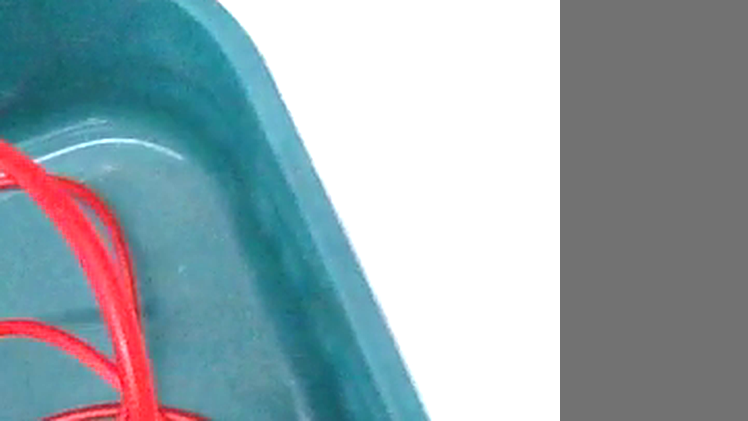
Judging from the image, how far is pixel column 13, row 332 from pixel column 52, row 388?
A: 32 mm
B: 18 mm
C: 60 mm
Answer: B
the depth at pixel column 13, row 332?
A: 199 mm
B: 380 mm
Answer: A
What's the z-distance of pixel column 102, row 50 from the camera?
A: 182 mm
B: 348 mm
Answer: A
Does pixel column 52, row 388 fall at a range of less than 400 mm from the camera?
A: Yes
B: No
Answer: A
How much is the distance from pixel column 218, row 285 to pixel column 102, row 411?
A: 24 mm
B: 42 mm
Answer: B
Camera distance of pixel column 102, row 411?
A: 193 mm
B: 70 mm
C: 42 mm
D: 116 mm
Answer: A
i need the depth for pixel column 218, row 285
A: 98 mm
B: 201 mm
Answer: B
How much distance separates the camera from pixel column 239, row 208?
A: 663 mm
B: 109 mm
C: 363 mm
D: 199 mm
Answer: D
